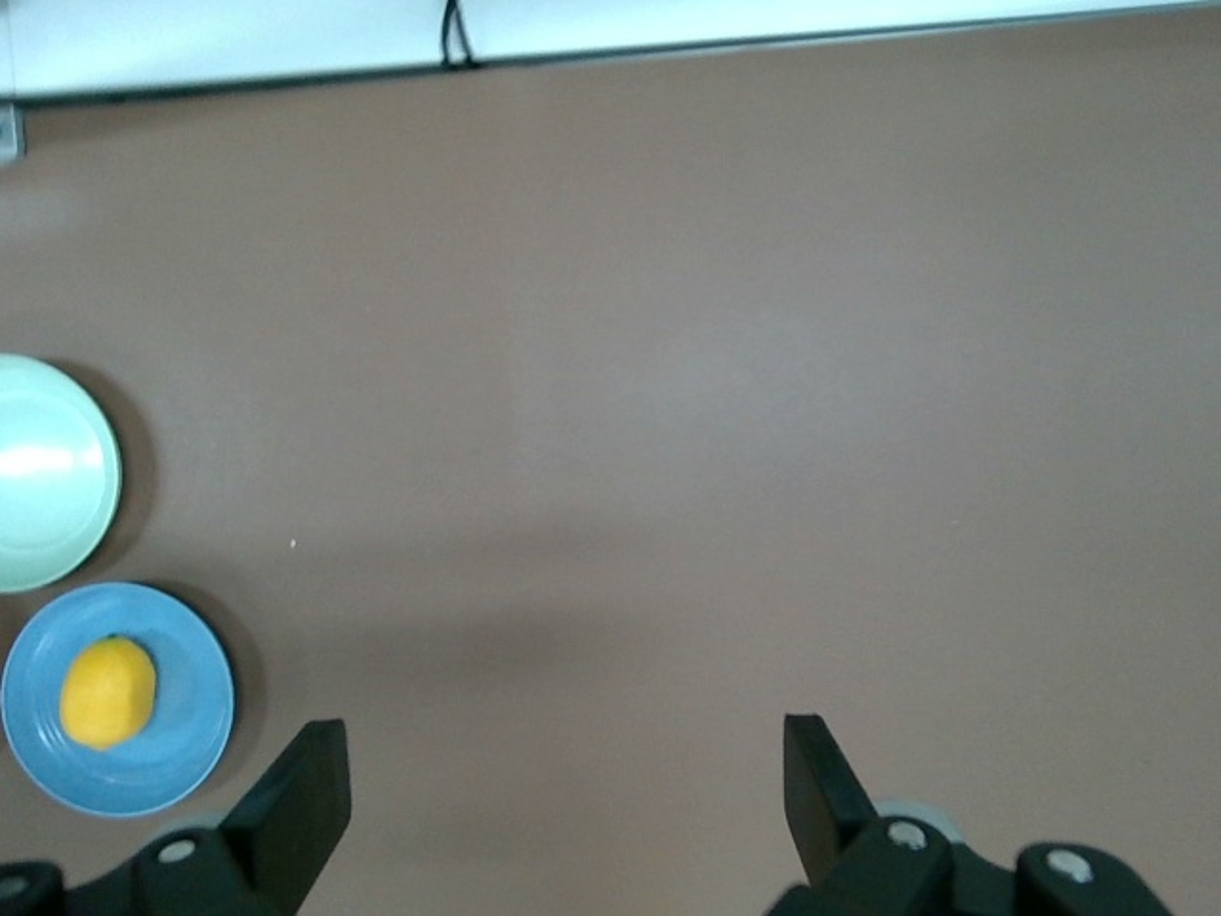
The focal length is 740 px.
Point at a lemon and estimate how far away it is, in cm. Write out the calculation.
Pixel: (105, 693)
Edges: (107, 638), (107, 749)
Size in the image = 749 - 638 = 111 px
Actual size: about 8.8 cm
Depth = focal length * actual size / size in the image = 740 * 8.8 / 111 = 58.7 cm
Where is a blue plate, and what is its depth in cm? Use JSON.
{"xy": [193, 749], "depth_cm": 62.4}
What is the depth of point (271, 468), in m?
0.629
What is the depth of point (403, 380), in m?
0.623
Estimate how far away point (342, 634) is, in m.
0.632
